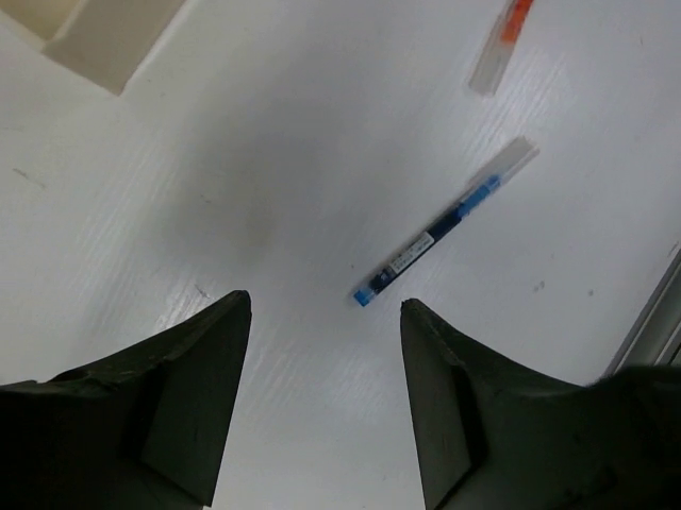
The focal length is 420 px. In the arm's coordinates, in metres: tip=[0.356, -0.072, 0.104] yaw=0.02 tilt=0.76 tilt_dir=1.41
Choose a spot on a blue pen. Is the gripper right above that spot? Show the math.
Blue pen: at (439, 233)
Spot straight below the gripper: (304, 264)
Error right in the picture ≈ 0.079 m
Error up in the picture ≈ 0.018 m
Picture right, in the arm's axes = (cos(yaw), sin(yaw)) = (cos(0.02), sin(0.02)) = (1.000, 0.020)
Picture up, in the arm's axes = (-sin(yaw), cos(yaw)) = (-0.020, 1.000)
Move = error right * picture right + error up * picture up = 0.079 * (1.000, 0.020) + 0.018 * (-0.020, 1.000) = (0.079, 0.020) m
New position = tip + move = (0.356, -0.072) + (0.079, 0.020) = (0.435, -0.052) m
Distance to move = sqrt(0.079^2 + 0.020^2) = 0.081 m
Lined up (within 0.02 m)? 0.081 >= 0.02, so no
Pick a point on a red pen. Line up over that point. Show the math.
Red pen: at (500, 37)
Spot straight below the gripper: (304, 264)
Error right in the picture ≈ 0.115 m
Error up in the picture ≈ 0.131 m
Picture right, in the arm's axes = (cos(yaw), sin(yaw)) = (cos(0.02), sin(0.02)) = (1.000, 0.020)
Picture up, in the arm's axes = (-sin(yaw), cos(yaw)) = (-0.020, 1.000)
Move = error right * picture right + error up * picture up = 0.115 * (1.000, 0.020) + 0.131 * (-0.020, 1.000) = (0.112, 0.133) m
New position = tip + move = (0.356, -0.072) + (0.112, 0.133) = (0.468, 0.061) m
Distance to move = sqrt(0.112^2 + 0.133^2) = 0.174 m
Lined up already (within 0.02 m)? 0.174 >= 0.02, so no
